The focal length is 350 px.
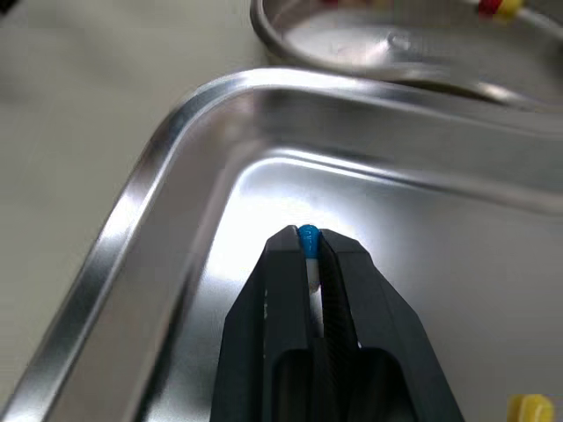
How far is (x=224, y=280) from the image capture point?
118 mm

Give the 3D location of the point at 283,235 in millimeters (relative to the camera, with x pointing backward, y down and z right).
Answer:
(-92, 6, 0)

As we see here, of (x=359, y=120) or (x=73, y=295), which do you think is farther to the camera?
(x=359, y=120)

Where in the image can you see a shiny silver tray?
[422, 228]

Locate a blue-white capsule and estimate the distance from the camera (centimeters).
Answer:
[309,236], 10.1 centimeters

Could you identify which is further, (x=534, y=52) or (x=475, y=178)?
(x=534, y=52)

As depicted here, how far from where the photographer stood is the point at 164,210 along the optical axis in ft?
0.370

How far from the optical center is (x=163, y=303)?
11.4 cm

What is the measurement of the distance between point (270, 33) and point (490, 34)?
126 mm

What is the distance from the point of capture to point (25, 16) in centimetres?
19.0

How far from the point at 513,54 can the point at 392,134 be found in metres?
0.106

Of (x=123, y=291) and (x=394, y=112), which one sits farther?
(x=394, y=112)

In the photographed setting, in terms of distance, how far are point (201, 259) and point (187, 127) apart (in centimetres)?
4.7

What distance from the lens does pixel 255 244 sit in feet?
0.414

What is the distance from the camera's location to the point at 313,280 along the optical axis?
96mm

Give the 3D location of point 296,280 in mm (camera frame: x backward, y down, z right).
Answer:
(-71, 13, 3)

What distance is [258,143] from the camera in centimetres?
14.2

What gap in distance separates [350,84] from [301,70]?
0.066 ft

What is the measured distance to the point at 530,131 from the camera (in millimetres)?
127
